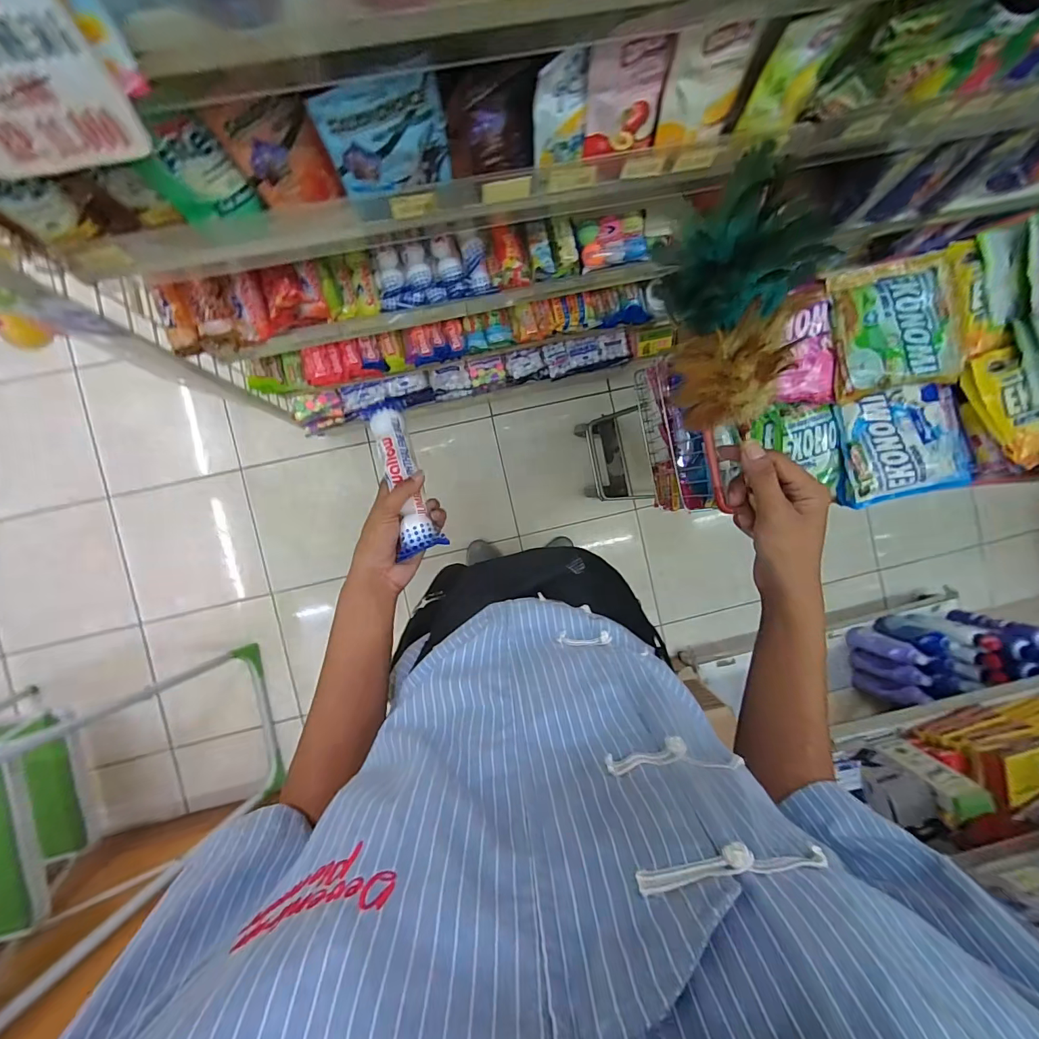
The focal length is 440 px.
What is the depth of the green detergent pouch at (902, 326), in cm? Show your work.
Edges: (833, 337), (957, 314)
Real size ≈ 17.9 cm
Size in the image = √((957 - 833)² + (337 - 314)²) = 126 px
Depth = focal length × real size / size in the image = 440 × 17.9 / 126 = 62.5 cm
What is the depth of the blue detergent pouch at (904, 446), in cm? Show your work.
Edges: (841, 456), (963, 431)
Real size ≈ 18.1 cm
Size in the image = √((963 - 841)² + (456 - 431)²) = 125 px
Depth = focal length × real size / size in the image = 440 × 18.1 / 125 = 63.7 cm
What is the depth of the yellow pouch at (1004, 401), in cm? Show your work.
Edges: (982, 354), (1029, 471)
Real size ≈ 18.1 cm
Size in the image = √((1029 - 982)² + (471 - 354)²) = 126 px
Depth = focal length × real size / size in the image = 440 × 18.1 / 126 = 63.2 cm
